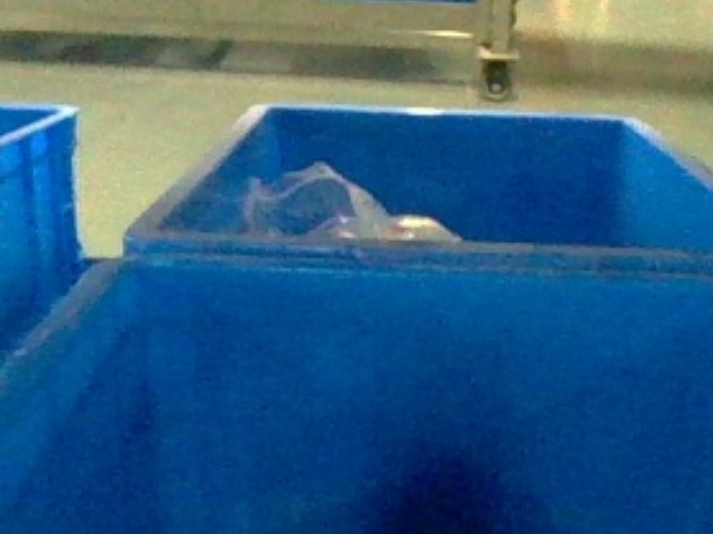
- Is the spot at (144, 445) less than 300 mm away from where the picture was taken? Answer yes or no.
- no
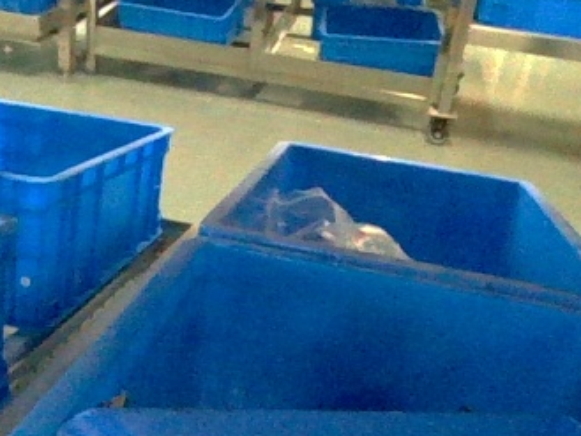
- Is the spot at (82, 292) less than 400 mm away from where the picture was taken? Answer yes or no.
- no
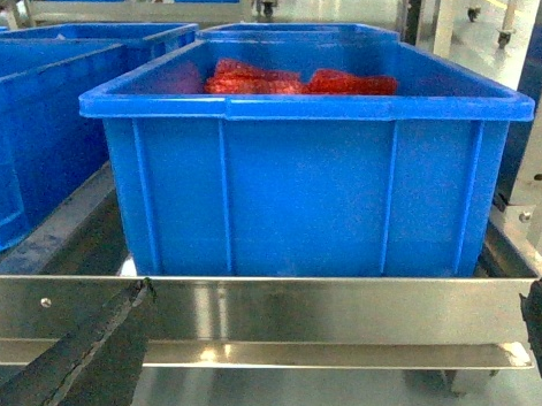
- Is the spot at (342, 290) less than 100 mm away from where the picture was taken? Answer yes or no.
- no
